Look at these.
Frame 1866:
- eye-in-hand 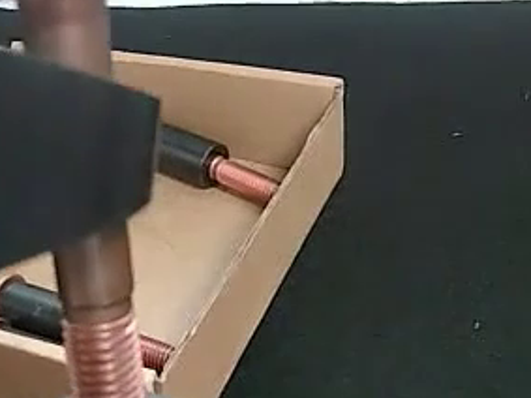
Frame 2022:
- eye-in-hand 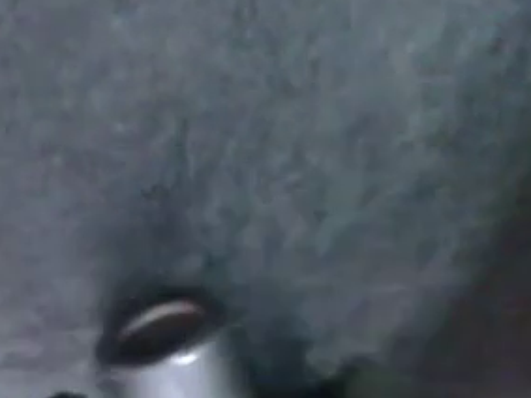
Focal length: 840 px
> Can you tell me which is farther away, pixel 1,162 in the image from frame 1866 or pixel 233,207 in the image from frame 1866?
pixel 233,207 in the image from frame 1866
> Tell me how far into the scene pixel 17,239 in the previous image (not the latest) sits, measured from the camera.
3.2 inches
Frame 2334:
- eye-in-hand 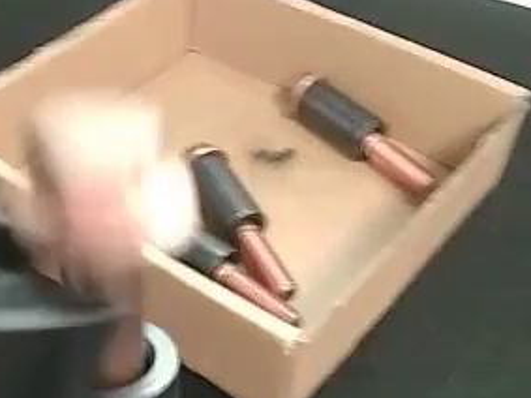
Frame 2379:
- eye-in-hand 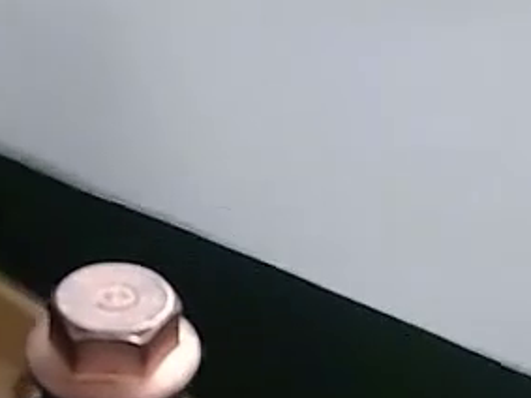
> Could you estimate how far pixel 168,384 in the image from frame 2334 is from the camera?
4.3 inches
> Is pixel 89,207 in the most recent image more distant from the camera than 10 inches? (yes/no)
yes
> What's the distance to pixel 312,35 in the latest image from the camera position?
14.9 inches
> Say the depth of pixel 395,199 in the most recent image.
16.3 inches
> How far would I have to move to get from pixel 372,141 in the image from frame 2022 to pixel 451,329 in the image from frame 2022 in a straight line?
1.1 inches
